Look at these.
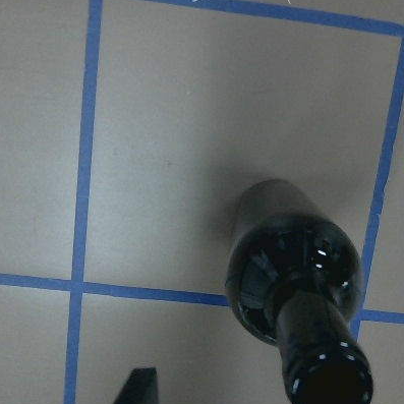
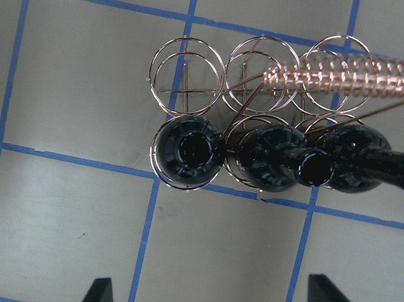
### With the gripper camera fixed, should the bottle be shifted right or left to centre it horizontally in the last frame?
left

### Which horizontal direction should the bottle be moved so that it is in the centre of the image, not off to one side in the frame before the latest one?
left

